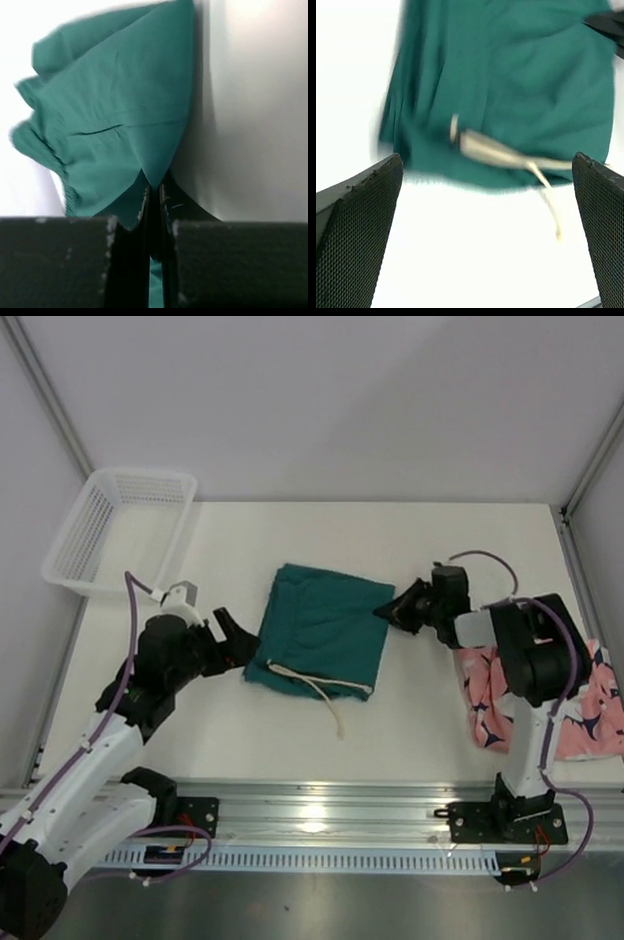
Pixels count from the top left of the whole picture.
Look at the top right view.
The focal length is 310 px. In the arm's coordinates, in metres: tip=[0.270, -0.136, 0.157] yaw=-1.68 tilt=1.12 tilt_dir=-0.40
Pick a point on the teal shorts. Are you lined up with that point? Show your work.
Teal shorts: pixel (510, 64)
Going straight down, the gripper lands at: (400, 162)
Offset right in the picture ≈ 0.107 m
Offset up in the picture ≈ 0.104 m
Picture right, in the arm's axes = (cos(yaw), sin(yaw)) = (cos(-1.68), sin(-1.68)) = (-0.109, -0.994)
Picture up, in the arm's axes = (-sin(yaw), cos(yaw)) = (0.994, -0.109)
Move = offset right × picture right + offset up × picture up = 0.107 × (-0.109, -0.994) + 0.104 × (0.994, -0.109) = (0.092, -0.118) m
Target = tip + move = (0.270, -0.136) + (0.092, -0.118) = (0.362, -0.254) m
Distance to move = √(0.092² + (-0.118)²) = 0.150 m
Lined up (within 0.02 m)? 0.150 ≥ 0.02, so no
